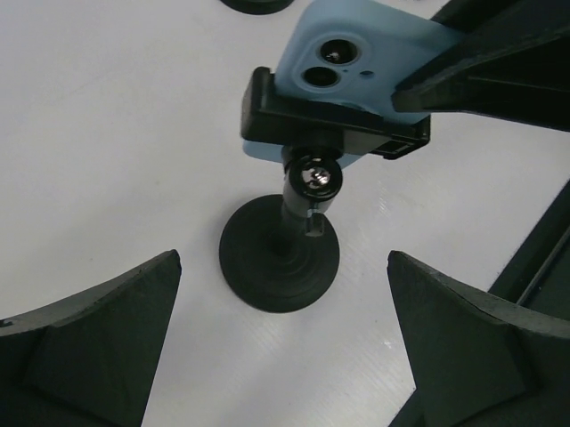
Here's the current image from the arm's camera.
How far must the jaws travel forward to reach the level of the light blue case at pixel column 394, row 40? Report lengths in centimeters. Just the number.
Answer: 4.6
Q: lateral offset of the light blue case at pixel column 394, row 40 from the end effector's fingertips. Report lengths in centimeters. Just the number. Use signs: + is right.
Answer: +4.0
